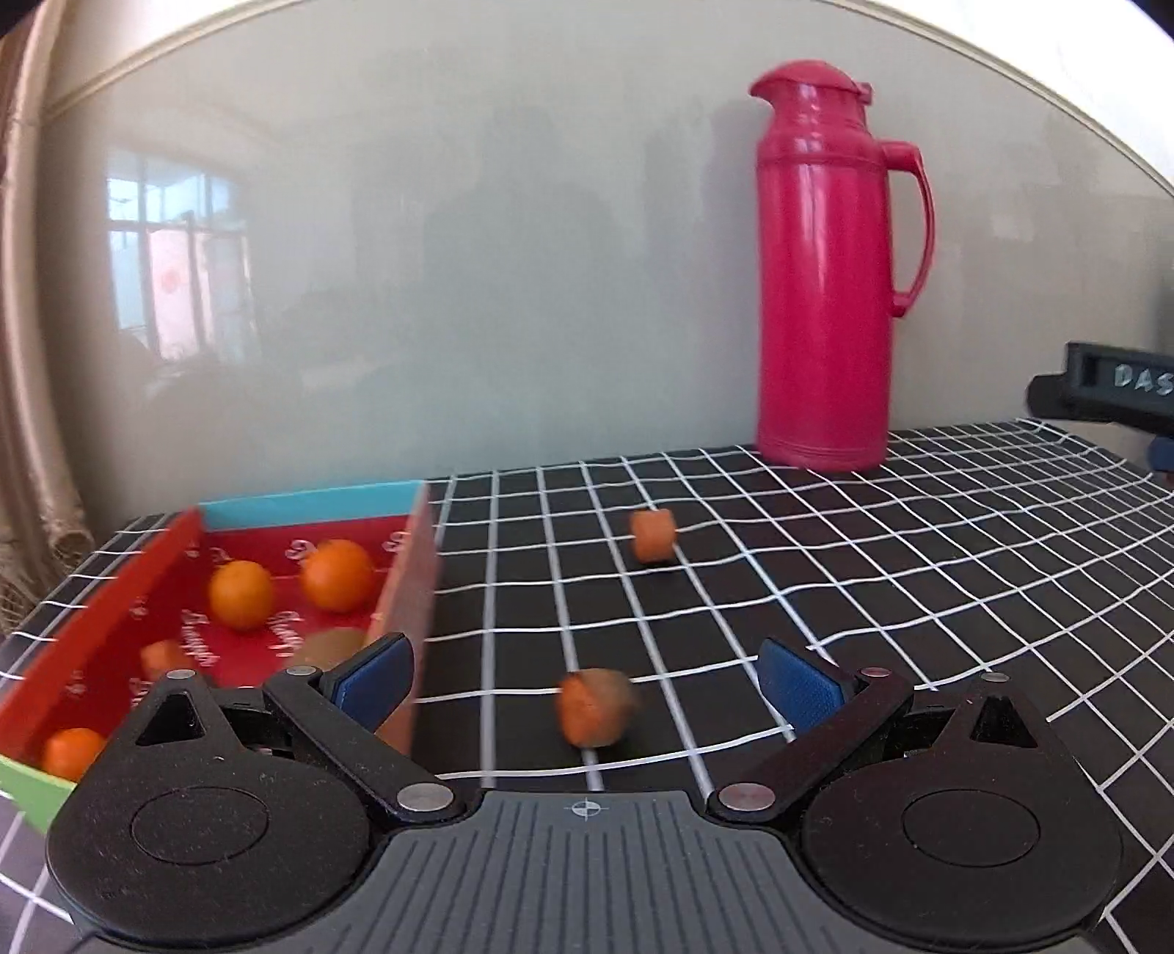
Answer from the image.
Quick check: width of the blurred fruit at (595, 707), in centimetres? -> 3.1 cm
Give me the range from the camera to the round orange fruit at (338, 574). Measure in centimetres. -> 27.5 cm
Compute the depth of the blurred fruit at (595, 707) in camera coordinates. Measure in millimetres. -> 191 mm
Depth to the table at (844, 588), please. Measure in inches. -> 11.3 in
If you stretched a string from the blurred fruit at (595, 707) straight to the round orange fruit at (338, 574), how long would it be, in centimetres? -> 16.5 cm
